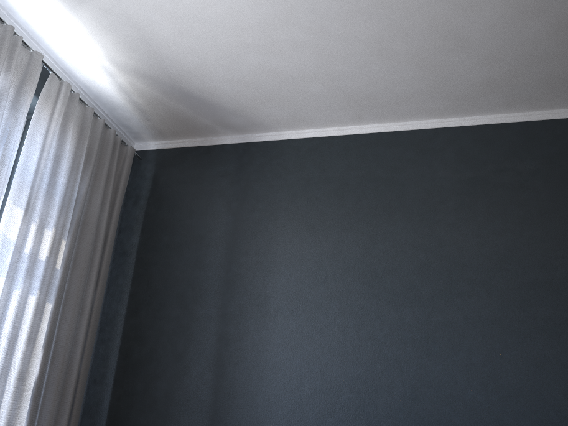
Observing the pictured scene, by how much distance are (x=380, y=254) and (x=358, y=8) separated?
4.65 feet

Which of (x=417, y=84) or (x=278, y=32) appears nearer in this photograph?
(x=278, y=32)

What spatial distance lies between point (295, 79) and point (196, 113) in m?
0.79

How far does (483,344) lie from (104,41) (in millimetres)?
2684

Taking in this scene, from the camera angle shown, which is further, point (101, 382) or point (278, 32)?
point (101, 382)

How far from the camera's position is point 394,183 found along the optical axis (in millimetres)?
3506

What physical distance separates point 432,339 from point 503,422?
1.77 ft

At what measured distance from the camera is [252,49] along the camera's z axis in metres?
3.08

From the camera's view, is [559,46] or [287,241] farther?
[287,241]

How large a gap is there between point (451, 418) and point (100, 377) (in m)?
2.12

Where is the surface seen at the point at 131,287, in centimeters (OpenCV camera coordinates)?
(-102, 50, 369)

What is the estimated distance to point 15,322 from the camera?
2.68 m

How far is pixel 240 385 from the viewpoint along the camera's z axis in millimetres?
3238

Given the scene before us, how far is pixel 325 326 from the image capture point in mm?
3248

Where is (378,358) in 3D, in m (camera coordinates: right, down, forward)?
(0.53, 0.82, 3.10)

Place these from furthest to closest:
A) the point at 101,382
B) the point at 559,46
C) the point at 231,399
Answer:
the point at 101,382, the point at 231,399, the point at 559,46

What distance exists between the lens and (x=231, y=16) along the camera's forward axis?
2857mm

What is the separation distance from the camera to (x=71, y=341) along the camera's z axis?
302 centimetres

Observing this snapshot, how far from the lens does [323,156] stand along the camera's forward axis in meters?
3.72

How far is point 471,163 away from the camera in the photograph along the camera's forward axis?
3.43 metres

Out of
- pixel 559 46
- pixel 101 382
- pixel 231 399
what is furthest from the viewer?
pixel 101 382

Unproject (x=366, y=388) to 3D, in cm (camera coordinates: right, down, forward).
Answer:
(46, 98, 305)

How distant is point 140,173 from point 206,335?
1354 mm
